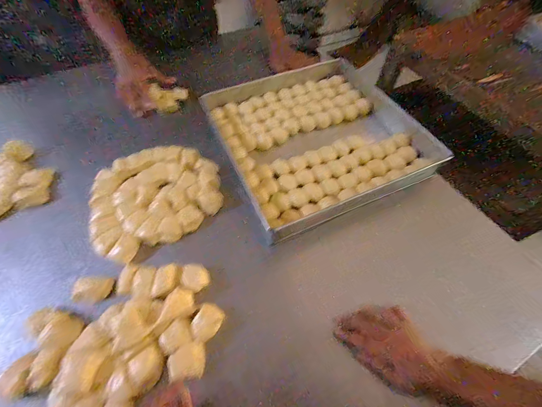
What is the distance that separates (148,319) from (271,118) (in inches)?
19.81

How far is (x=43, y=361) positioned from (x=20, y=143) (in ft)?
1.607

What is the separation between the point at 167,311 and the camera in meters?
0.405

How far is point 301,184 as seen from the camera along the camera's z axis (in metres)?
0.540

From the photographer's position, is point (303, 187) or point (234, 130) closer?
point (303, 187)

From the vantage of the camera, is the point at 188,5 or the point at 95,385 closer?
the point at 95,385

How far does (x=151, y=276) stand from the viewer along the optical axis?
428 millimetres

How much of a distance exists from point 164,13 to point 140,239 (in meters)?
0.578

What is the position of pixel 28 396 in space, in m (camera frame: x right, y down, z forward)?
(-0.331, 0.263, 0.351)

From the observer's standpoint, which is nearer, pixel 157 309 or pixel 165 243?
pixel 157 309

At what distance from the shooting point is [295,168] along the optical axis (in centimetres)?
56.1

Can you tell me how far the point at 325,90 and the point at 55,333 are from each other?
29.58 inches

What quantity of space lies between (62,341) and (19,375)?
5.3 cm

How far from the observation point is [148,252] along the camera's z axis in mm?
464

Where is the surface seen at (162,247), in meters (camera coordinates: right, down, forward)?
(-0.197, 0.079, 0.465)

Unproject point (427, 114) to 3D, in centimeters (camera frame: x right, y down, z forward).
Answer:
(33.0, -18.7, 54.3)

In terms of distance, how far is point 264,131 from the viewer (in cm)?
62.2

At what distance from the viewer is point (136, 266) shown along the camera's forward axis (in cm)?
44.3

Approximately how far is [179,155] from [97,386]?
0.425m

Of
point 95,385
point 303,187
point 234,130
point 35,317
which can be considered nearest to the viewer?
point 95,385

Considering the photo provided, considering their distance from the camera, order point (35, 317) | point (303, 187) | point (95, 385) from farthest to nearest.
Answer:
point (303, 187) → point (35, 317) → point (95, 385)

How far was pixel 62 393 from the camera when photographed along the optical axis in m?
0.329

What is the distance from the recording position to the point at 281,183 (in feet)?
1.777
